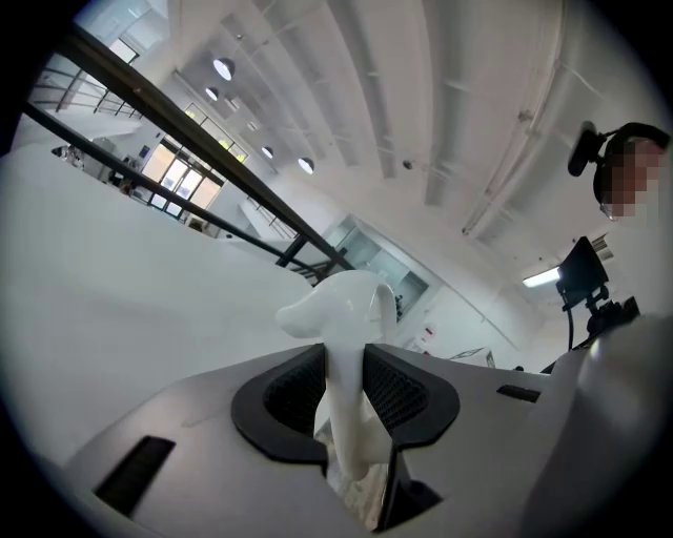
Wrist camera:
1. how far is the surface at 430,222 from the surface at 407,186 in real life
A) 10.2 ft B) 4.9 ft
B)
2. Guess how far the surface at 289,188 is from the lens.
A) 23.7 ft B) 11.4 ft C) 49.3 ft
A)
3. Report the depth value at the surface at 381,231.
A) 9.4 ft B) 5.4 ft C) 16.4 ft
C)
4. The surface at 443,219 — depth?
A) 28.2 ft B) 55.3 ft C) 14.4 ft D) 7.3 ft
C)
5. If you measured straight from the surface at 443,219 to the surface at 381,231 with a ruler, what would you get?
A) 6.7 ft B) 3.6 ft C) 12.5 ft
A)
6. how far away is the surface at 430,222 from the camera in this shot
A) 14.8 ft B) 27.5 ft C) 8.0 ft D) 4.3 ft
A)
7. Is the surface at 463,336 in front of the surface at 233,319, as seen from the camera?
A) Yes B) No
B)
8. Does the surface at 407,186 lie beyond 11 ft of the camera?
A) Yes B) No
A)
